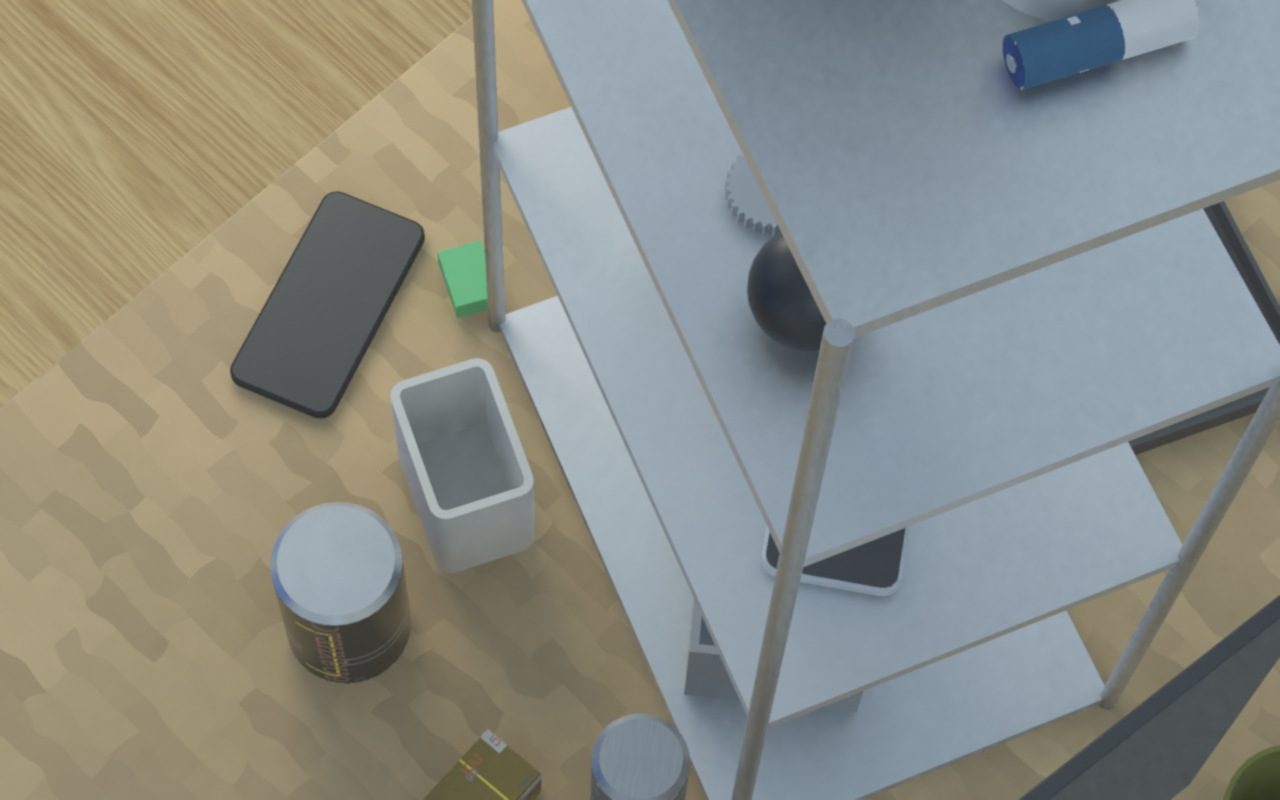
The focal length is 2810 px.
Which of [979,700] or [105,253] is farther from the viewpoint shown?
[105,253]

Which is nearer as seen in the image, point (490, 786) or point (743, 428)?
point (743, 428)

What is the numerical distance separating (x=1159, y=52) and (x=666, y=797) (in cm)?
59.8

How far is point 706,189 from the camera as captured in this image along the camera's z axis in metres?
1.273

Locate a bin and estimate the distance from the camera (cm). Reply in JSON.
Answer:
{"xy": [464, 465], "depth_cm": 171.5}

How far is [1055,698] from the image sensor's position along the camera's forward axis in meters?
1.656

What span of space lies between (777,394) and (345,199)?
2.025 feet

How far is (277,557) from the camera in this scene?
1.573 m

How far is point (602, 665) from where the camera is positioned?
5.471 ft

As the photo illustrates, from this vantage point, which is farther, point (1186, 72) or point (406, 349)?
point (406, 349)

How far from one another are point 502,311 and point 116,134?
1.157 metres

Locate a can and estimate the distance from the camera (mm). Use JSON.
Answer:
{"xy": [342, 592], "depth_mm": 1565}

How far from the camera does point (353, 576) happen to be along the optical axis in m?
1.569

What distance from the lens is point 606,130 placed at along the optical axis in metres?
1.284

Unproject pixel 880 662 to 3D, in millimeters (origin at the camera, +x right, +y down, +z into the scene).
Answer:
(122, 133, 1422)

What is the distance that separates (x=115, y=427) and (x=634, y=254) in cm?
39.3

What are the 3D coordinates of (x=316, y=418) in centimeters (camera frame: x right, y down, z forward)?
(-19.9, 1.1, 172.9)

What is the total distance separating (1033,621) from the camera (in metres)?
1.440

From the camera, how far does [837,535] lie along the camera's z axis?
120.5 centimetres
